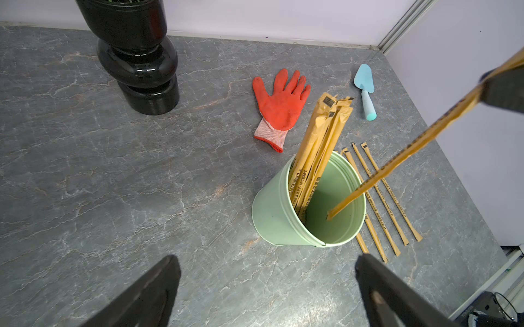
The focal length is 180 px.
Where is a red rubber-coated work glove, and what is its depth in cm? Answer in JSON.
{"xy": [280, 104], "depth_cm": 42.9}
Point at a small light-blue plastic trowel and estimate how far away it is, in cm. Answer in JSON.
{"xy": [366, 90], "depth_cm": 54.8}
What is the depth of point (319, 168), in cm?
20.8
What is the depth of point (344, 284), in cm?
33.1
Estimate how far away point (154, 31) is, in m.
0.230
